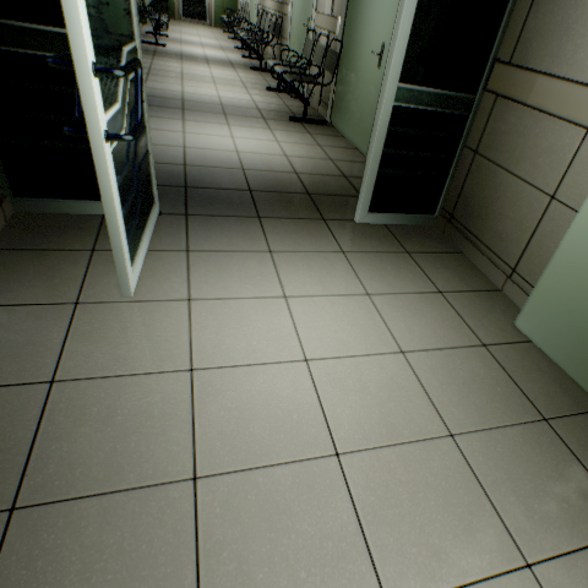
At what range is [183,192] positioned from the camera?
3171 mm

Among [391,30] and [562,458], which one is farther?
[391,30]

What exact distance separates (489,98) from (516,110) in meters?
0.31

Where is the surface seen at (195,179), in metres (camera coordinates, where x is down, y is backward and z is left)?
(-0.93, -3.43, 0.79)

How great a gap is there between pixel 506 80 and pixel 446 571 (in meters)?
2.73

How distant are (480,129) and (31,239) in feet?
9.64

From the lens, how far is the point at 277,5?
884 cm

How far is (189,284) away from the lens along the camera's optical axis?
219 cm

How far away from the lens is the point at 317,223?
3028 millimetres

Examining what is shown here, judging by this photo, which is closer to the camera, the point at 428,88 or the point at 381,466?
the point at 381,466

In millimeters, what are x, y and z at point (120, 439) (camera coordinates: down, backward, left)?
(510, -1389, 595)

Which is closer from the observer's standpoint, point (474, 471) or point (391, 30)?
point (474, 471)

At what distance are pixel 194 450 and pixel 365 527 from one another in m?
0.64

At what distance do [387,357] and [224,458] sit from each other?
911mm

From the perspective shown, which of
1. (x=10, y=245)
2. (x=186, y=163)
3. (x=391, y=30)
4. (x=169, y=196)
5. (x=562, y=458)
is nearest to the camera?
(x=562, y=458)

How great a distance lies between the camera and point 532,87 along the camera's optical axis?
2.27 meters

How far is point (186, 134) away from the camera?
4424mm

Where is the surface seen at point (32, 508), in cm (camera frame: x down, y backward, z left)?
(63, -118, 76)

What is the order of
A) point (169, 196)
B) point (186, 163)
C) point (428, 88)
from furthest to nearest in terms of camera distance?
point (186, 163), point (169, 196), point (428, 88)

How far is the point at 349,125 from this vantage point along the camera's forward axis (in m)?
5.11

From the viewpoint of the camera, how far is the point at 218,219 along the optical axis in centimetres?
287

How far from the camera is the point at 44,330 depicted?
1799 millimetres

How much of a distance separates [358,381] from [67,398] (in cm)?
114
